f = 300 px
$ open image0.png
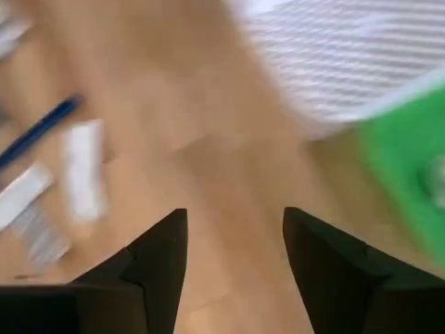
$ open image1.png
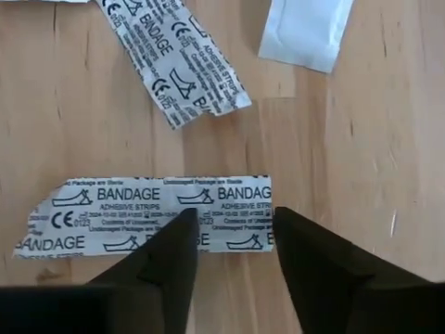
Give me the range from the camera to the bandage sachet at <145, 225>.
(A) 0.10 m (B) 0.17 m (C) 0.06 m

(A)

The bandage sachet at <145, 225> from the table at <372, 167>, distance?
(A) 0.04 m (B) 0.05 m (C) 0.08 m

(C)

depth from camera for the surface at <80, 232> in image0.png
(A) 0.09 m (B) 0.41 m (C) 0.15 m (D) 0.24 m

(D)

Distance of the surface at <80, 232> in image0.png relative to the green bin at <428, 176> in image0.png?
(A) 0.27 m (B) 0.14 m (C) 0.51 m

(A)

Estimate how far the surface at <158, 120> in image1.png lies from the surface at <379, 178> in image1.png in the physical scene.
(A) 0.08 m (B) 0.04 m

(A)

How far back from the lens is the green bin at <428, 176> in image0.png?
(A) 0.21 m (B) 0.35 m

(A)

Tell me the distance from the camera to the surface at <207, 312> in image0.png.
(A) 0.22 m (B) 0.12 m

(A)

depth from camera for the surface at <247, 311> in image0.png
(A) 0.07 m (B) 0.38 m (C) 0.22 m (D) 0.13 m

(C)

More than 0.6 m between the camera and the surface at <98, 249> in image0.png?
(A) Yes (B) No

(B)

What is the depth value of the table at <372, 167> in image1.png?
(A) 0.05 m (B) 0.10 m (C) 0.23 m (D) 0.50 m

(B)

